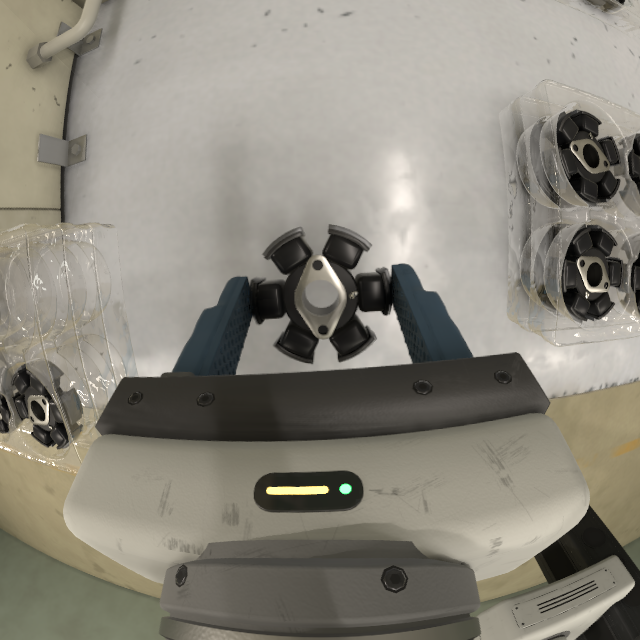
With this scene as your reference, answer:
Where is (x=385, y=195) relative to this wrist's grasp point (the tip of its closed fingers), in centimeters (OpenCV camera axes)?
(4.6, -7.1, 5.3)

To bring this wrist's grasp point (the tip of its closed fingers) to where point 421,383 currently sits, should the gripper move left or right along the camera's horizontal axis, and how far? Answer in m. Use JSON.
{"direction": "right", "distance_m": 0.023}

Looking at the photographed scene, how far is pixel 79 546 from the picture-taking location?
151.6 cm

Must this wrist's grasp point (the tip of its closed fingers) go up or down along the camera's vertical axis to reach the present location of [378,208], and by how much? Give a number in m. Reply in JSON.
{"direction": "up", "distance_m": 0.061}

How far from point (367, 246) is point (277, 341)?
0.208 ft

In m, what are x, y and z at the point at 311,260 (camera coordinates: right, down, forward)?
(-0.004, -0.027, 0.150)

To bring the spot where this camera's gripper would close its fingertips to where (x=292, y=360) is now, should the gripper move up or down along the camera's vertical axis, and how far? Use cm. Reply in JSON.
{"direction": "down", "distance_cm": 4.7}

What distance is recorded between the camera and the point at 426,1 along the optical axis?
170mm

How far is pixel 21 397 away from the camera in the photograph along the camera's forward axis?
0.173 m

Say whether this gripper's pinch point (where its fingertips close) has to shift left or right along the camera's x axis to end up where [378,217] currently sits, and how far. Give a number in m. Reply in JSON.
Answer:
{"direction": "right", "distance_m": 0.041}

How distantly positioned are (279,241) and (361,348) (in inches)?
2.52

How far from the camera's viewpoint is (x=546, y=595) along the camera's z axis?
0.299 meters

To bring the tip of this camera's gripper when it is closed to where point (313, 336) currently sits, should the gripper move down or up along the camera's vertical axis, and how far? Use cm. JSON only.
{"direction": "down", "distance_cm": 2.5}

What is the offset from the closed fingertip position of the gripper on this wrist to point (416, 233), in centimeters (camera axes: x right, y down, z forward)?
(6.8, -4.5, 5.8)

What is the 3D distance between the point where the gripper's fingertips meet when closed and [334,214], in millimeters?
81

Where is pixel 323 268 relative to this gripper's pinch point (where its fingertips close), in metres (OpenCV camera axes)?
(0.001, -0.007, -0.012)

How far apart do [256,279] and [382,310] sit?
6.4cm

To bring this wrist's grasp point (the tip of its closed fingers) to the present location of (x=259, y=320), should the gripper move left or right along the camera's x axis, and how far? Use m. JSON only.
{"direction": "left", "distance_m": 0.029}

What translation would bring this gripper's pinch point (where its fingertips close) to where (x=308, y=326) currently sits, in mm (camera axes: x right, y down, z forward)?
(-6, 20, -4)

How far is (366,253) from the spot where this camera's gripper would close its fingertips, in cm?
7.7
